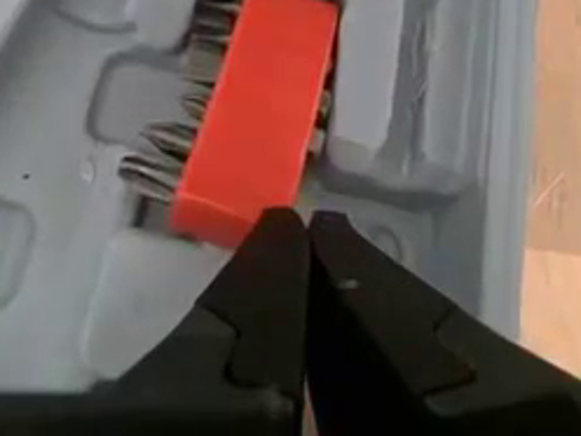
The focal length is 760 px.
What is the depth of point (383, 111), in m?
0.120
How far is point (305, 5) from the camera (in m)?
0.126
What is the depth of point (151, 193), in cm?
11.7
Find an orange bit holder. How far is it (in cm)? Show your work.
Location: (242, 179)
Opposite edges: (210, 101), (309, 136)
Size in pixels = sqrt((309 - 210)**2 + (136 - 101)**2) = 105 px
Real size ~ 1.6 cm
Distance from the camera = focal length * real size / size in pixels = 760 * 1.6 / 105 = 11.6 cm
